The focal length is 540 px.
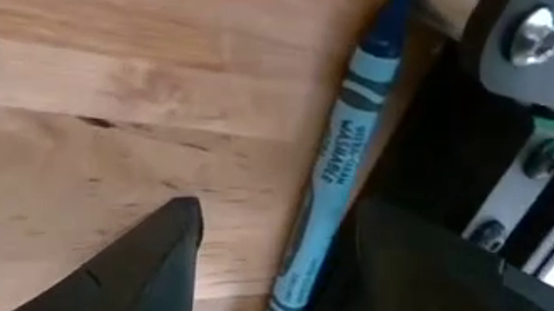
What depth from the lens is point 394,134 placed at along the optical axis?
0.405ft

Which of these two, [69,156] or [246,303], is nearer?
[69,156]

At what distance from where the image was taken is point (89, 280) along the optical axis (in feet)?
0.223

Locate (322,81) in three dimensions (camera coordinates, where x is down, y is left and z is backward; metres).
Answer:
(-0.014, -0.008, -0.104)

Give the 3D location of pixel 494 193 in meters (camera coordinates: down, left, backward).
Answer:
(0.007, -0.043, -0.113)

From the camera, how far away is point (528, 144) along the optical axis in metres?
0.108

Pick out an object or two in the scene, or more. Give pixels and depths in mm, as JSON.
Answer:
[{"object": "blue crayon", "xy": [343, 166], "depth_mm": 114}]

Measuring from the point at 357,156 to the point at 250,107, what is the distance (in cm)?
2.7

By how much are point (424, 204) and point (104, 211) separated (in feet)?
0.222

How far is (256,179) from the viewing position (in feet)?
0.362

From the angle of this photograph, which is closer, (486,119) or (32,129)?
(32,129)

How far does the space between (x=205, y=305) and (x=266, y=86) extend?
56mm

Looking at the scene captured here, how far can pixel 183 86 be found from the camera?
89mm

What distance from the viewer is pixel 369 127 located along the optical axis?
110mm

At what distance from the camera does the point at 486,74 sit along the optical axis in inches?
3.46

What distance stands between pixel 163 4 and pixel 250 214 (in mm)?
52

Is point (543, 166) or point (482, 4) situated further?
point (543, 166)

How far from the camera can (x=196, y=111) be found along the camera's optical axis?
93 millimetres
